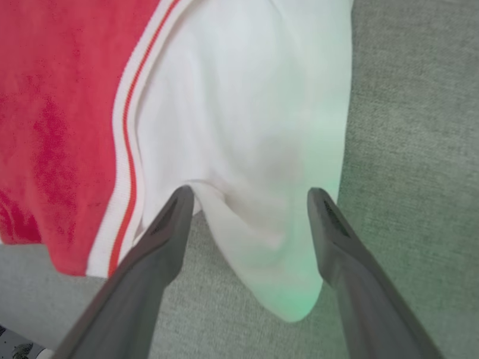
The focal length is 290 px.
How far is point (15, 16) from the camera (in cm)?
16.9
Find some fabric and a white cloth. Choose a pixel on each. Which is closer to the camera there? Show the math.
Fabric: pixel (24, 123), depth ≈ 16.8 cm
White cloth: pixel (243, 110), depth ≈ 13.3 cm
Depths: 13.3 < 16.8
Closer: white cloth
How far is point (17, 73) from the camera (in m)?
0.170
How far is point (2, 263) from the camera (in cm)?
17.2
